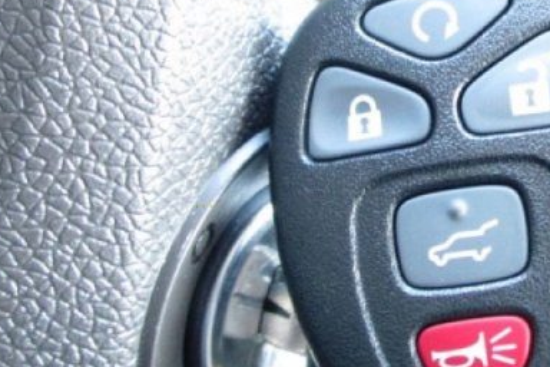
Find the distance between the square button at <461, 237> and the camera. [millimetres] Digits only.
180
Distance of the car key fob from the lens? [millimetres] Digits only.
180
Where along the depth axis is the red panic button at <476, 353>, counting from the camera? [millimetres] Digits only.
179
How far does the square button at <461, 237> sit from point <52, 182>? [millimetres] Digits only.
47
camera to point <506, 53> distance pls
[millimetres] Digits only.
183
Distance between the car key fob at <469, 210> and the red panic button at <476, 353> please
[millimetres] Digits only.
17
